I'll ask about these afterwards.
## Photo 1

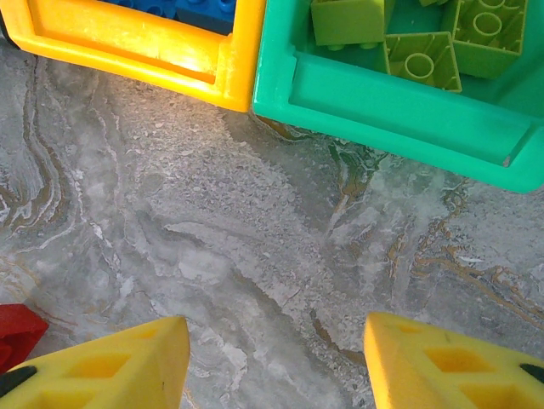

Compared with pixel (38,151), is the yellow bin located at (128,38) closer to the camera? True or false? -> True.
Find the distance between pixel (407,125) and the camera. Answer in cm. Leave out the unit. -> 13.1
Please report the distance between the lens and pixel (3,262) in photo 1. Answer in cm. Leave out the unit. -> 16.3
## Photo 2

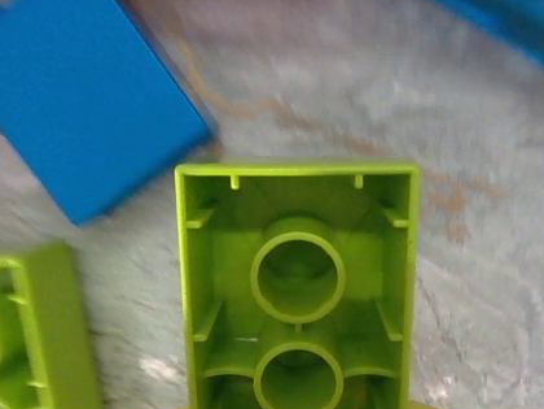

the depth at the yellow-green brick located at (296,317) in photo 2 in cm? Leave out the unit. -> 7.4
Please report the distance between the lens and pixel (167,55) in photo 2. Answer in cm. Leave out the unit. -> 10.6
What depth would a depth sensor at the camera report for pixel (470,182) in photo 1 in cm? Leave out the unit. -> 16.1
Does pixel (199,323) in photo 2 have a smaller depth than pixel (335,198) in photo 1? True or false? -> True.
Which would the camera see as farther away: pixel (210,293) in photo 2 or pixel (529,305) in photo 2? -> pixel (529,305) in photo 2
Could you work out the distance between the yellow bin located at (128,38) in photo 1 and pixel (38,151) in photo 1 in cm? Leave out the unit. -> 8.3
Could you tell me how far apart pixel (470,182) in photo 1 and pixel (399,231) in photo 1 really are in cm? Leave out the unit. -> 4.4
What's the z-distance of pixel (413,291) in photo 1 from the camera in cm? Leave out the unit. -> 15.0
